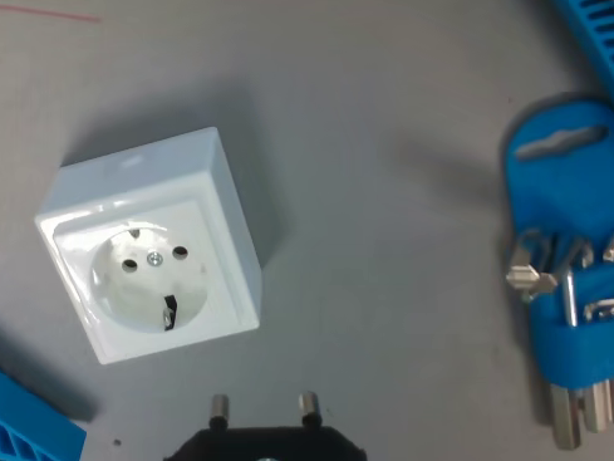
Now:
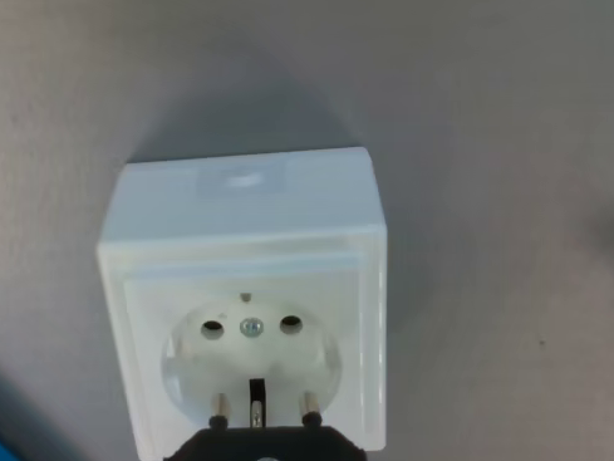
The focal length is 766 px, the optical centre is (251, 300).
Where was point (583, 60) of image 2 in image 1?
[344, 39]
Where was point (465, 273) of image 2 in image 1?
[312, 201]
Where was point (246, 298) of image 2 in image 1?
[135, 234]
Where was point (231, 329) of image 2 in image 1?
[142, 263]
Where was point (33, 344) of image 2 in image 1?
[28, 308]
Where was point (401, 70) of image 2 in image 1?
[225, 70]
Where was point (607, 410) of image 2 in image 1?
[449, 285]
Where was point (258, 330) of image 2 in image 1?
[159, 261]
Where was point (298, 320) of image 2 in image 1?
[184, 249]
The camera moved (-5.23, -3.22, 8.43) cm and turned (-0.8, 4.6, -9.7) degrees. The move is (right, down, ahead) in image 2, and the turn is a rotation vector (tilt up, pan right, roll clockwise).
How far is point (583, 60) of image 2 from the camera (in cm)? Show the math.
Same point in image 1: (344, 39)
Lens distortion: small
Corrected for the turn = (344, 39) rotated by (0.8, -4.6, 9.7) degrees = (326, 44)
Shift in x = 326 − 583 = -257 px
Pixels from centre = 326 − 251 = 75 px
Depth = (focal length × move right − pixels from centre × move ahead) / shift = (766 × (-5.23) − 75 × 8.43) / (-257) = (-4006.18 − 632.25) / (-257) = -4638.43 / (-257) = 18.0 cm
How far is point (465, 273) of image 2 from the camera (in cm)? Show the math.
Same point in image 1: (312, 201)
Lens distortion: small
Corrected for the turn = (312, 201) rotated by (0.8, -4.6, 9.7) degrees = (267, 197)
Shift in x = 267 − 465 = -198 px
Pixels from centre = 267 − 251 = 16 px
Depth = (focal length × move right − pixels from centre × move ahead) / shift = (766 × (-5.23) − 16 × 8.43) / (-198) = (-4006.18 − 134.88) / (-198) = -4141.06 / (-198) = 20.9 cm
